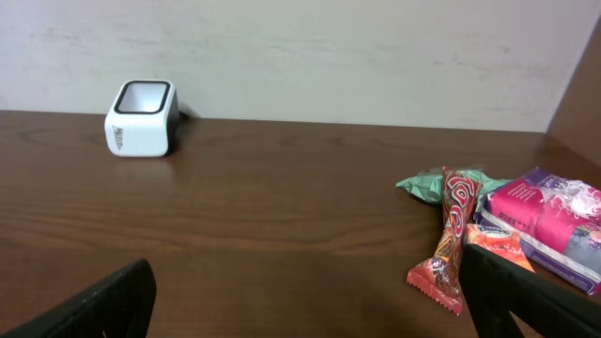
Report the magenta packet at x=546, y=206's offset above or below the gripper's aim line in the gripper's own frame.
3.9 inches down
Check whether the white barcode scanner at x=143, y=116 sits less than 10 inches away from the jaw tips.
No
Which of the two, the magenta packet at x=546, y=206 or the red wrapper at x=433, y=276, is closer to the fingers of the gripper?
The red wrapper
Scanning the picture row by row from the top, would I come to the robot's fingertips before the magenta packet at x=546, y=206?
No
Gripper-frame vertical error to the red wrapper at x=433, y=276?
5.4 inches down
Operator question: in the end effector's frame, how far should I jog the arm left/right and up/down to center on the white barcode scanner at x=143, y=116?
8.6 inches to the left and 1.6 inches down
